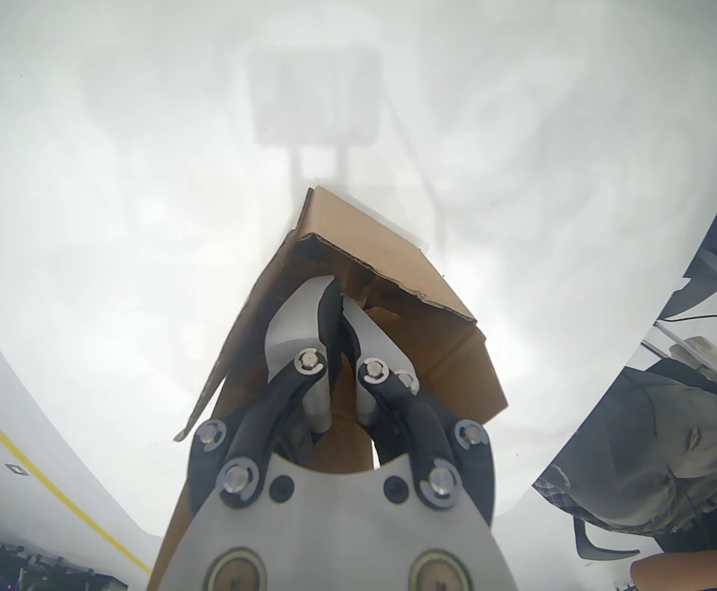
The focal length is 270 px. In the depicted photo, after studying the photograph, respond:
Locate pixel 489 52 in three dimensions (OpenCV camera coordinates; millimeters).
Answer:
(78, -132, 132)

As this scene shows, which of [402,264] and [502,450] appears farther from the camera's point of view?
[502,450]

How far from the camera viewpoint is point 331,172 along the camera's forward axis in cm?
15.7

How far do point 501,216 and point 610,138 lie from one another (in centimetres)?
8.3

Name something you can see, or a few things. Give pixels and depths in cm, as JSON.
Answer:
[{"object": "carton", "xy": [392, 262], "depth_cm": 12.6}]

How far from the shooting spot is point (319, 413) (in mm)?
91

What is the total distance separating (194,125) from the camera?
0.14 meters

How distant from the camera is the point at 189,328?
202 millimetres

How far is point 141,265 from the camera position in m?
0.17

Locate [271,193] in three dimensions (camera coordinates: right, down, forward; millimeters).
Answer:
(-43, -64, 160)

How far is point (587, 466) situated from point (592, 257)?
0.40 metres

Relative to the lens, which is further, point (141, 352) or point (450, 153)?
point (141, 352)

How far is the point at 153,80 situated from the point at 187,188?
54mm

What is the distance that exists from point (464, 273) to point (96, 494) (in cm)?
241.2

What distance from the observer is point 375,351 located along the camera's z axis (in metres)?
0.10

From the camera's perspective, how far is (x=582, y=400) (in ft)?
0.96

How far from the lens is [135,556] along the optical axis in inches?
78.34

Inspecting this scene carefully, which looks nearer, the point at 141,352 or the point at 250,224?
the point at 250,224
